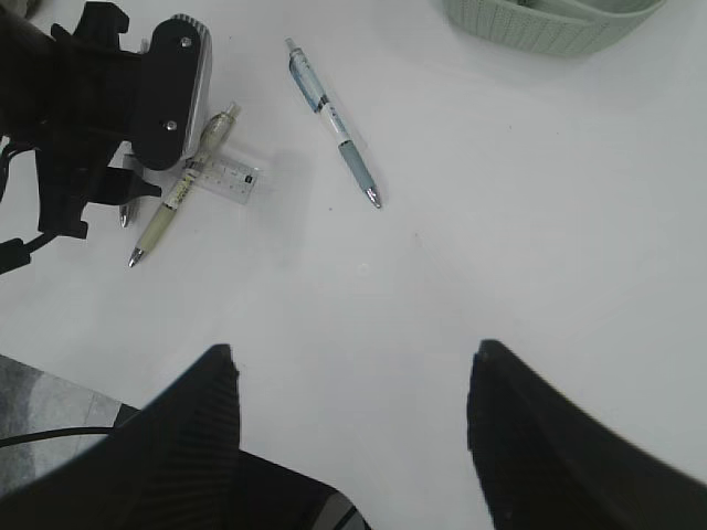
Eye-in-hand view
The depth of the spot at pixel x=339, y=319 exceeds that of the spot at pixel x=500, y=372 by 0.305 meters.
The direct distance between the spot at pixel x=183, y=191 and the spot at pixel x=500, y=372 works out to 0.364 meters.
The estimated depth of the spot at pixel x=70, y=64 from the camera is 0.262 meters.
The camera is separated from the spot at pixel x=489, y=247 by 0.399 meters.
The estimated depth of the spot at pixel x=183, y=191 from the camera is 0.421 meters.
